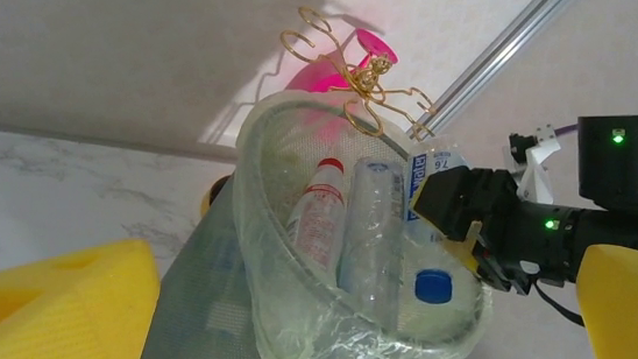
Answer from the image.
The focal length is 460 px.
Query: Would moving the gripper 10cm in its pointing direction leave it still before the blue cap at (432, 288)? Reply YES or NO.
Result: YES
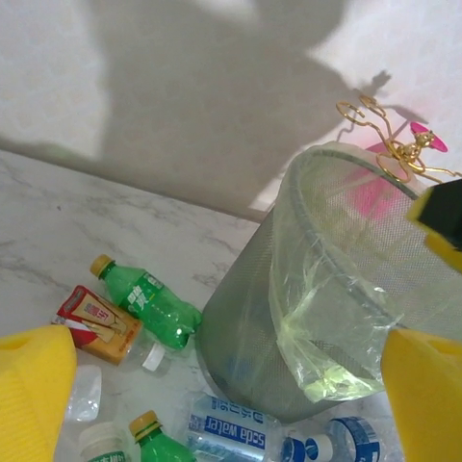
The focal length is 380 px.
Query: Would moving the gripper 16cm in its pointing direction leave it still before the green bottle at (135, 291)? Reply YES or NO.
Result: YES
